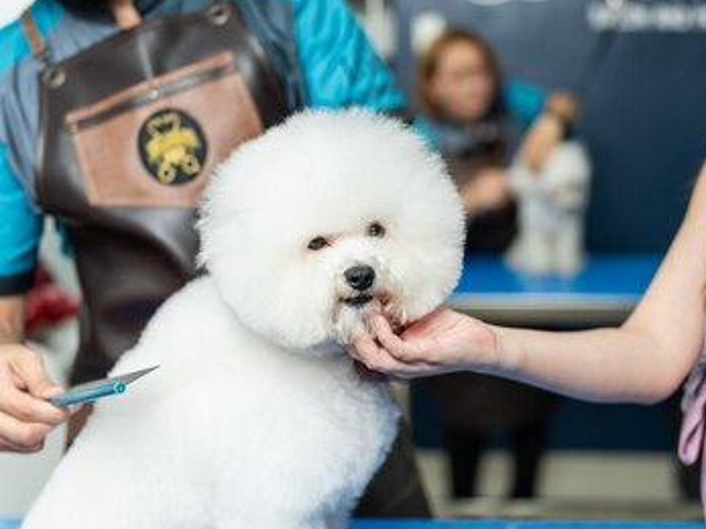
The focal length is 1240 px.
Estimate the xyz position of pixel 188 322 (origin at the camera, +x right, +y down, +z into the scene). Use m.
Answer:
(-0.15, 0.05, 1.11)

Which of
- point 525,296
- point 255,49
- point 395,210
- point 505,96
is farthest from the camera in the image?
point 505,96

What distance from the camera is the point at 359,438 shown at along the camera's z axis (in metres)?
1.10

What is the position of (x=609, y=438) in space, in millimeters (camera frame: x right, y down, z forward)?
(881, 598, 4222)

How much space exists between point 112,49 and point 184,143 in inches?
5.2

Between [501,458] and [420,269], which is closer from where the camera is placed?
[420,269]

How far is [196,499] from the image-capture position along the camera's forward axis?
1090 millimetres

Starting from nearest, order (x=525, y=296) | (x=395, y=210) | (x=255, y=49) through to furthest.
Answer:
(x=395, y=210) < (x=255, y=49) < (x=525, y=296)

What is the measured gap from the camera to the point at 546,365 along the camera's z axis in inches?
46.0

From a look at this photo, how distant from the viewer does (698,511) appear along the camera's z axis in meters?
3.35

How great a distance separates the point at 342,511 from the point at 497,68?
276 centimetres

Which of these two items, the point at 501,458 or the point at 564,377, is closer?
the point at 564,377

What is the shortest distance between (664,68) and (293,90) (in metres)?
2.96

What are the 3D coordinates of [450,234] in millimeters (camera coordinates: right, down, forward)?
(83, -25, 1052)

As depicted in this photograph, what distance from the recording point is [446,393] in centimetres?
294

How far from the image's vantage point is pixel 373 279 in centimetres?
100

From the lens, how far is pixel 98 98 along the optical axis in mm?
1347

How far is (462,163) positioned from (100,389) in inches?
107

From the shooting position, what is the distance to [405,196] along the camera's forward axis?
40.7 inches

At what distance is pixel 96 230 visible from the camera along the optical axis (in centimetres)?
141

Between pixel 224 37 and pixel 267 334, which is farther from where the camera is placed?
pixel 224 37

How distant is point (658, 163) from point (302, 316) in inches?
133

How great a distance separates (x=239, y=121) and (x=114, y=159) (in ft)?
0.46
